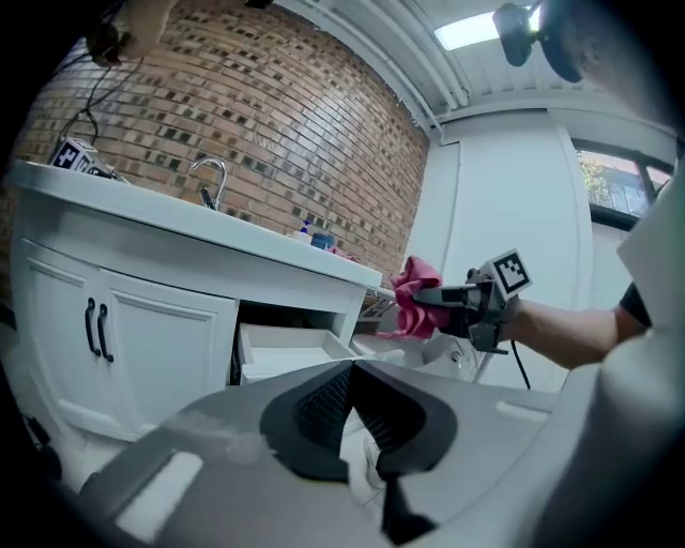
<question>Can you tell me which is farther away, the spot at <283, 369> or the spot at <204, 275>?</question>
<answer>the spot at <204, 275></answer>
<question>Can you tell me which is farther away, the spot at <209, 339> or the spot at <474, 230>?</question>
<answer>the spot at <474, 230></answer>
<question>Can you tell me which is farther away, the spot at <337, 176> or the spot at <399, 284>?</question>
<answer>the spot at <337, 176></answer>
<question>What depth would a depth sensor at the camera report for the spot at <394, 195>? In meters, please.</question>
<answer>1.15 meters</answer>
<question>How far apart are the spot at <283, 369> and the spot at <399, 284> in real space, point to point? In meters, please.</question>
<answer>0.21 meters</answer>
